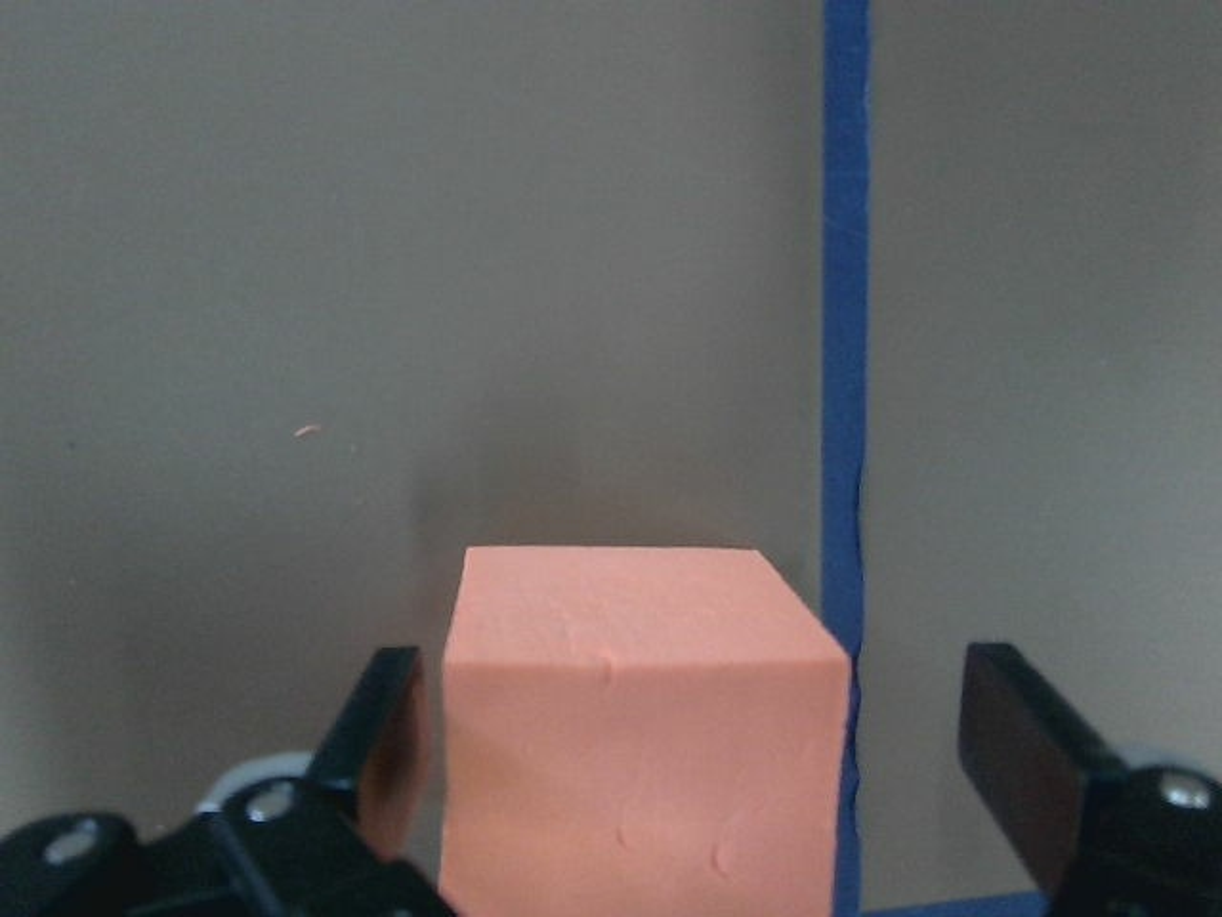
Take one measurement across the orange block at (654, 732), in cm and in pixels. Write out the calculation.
Real size: about 5.9 cm
Edges: (445, 731), (842, 734)
Size in pixels = sqrt((842 - 445)^2 + (734 - 731)^2) = 397 px
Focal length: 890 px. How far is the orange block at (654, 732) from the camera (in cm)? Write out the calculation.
Distance = focal length * real size / size in pixels = 890 * 5.9 / 397 = 13.2 cm
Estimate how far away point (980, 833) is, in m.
0.212
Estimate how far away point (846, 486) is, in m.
0.193
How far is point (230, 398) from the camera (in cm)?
17.5
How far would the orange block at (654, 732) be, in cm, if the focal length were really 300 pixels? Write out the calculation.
Distance = focal length * real size / size in pixels = 300 * 5.9 / 397 = 4.5 cm
